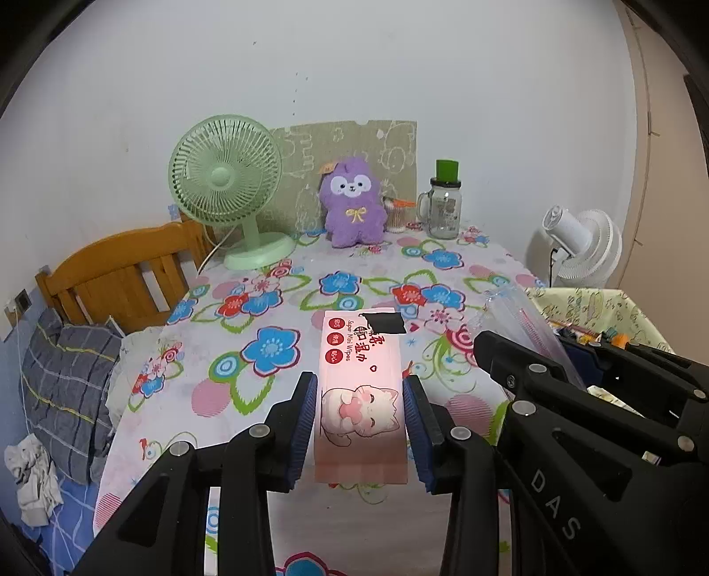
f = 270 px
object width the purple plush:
12.2 centimetres
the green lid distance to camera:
51.7 centimetres
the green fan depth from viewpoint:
37.2 centimetres
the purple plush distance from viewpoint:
55.9 centimetres
